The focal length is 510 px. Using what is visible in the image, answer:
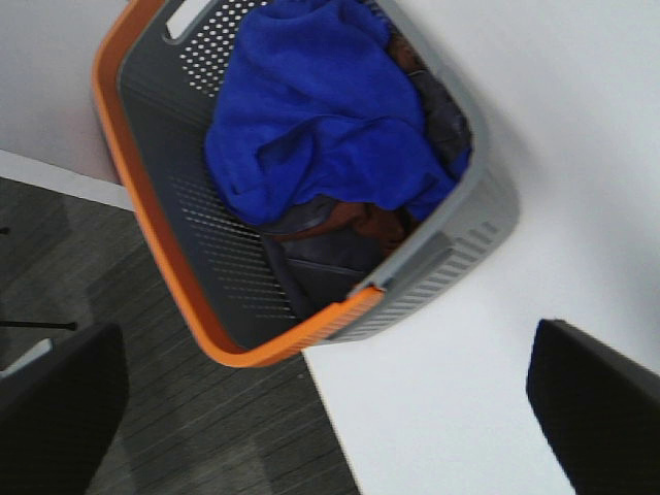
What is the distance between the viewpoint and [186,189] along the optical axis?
20.09 inches

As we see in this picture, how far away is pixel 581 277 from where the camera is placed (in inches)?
17.12

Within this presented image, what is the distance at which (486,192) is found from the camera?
0.34 meters

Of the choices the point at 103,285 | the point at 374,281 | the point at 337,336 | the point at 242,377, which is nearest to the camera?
the point at 374,281

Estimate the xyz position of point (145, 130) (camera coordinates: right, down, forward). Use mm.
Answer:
(-187, -97, 527)

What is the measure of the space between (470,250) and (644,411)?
1.091 feet

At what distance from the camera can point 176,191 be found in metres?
0.49

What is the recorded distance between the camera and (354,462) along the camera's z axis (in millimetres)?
510

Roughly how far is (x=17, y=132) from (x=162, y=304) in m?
1.34

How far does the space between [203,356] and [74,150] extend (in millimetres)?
1200

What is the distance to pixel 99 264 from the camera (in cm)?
189.5

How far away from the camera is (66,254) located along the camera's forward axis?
2008 mm

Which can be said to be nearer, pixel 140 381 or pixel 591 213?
pixel 591 213

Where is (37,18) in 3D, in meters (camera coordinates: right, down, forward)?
(-0.300, -0.214, 0.530)

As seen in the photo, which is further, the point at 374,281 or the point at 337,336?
the point at 337,336

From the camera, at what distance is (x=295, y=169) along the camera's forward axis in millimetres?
499

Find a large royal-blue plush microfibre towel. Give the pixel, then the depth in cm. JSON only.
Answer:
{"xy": [321, 114], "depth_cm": 48.6}

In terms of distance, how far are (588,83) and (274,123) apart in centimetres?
29.5
